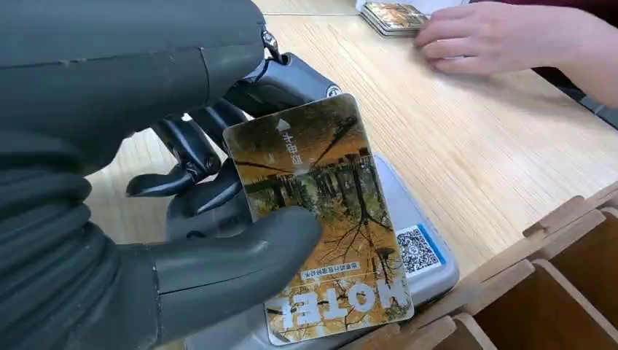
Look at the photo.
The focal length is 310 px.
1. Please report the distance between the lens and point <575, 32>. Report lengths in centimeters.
27.2
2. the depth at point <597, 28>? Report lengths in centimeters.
27.1
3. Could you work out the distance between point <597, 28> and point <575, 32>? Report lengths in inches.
0.7
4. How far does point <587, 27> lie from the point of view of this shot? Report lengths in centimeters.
27.1
